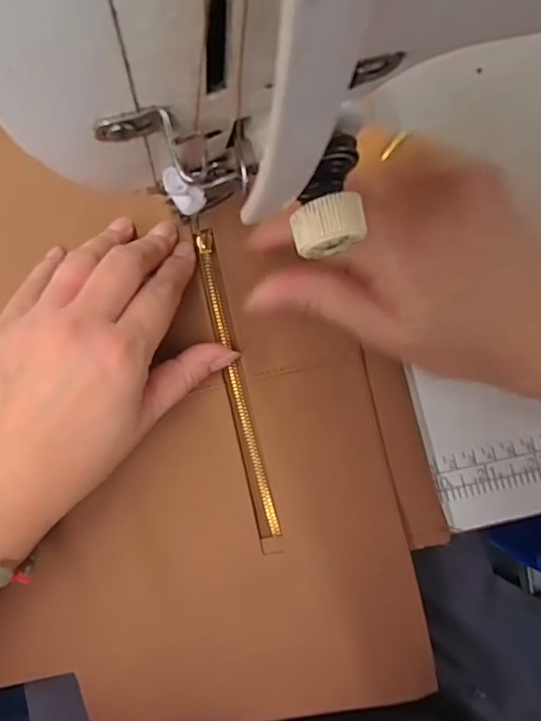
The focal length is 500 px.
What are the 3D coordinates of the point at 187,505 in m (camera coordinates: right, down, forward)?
(-0.045, 0.078, 0.253)

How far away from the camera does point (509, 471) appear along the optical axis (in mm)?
281

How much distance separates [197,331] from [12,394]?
101mm

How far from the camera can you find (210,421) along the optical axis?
0.262 m

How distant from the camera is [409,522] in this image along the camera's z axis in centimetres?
26.9

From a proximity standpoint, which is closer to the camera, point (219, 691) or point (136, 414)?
point (136, 414)

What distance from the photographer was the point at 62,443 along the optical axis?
0.200m

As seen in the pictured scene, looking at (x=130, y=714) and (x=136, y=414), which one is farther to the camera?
(x=130, y=714)

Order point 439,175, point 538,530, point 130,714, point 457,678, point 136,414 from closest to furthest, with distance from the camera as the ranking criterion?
point 439,175, point 136,414, point 130,714, point 457,678, point 538,530

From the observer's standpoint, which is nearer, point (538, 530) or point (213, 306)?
point (213, 306)

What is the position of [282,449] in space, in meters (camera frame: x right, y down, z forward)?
(0.003, 0.049, 0.262)

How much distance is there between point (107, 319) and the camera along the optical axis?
0.210 metres

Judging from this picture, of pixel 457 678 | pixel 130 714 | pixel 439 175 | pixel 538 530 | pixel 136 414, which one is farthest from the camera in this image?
pixel 538 530

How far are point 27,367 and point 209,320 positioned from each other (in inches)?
3.97

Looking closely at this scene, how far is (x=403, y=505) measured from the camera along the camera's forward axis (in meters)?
0.270

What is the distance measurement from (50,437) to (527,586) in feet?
3.026

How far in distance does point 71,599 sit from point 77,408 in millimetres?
123

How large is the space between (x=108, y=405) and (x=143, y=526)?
8.3 cm

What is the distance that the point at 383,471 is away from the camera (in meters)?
0.270

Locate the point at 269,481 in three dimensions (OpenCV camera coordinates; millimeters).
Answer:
(-4, 65, 260)

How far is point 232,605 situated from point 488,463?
5.97 inches

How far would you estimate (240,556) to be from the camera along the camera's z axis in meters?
0.250

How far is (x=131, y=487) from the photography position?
25.1 cm
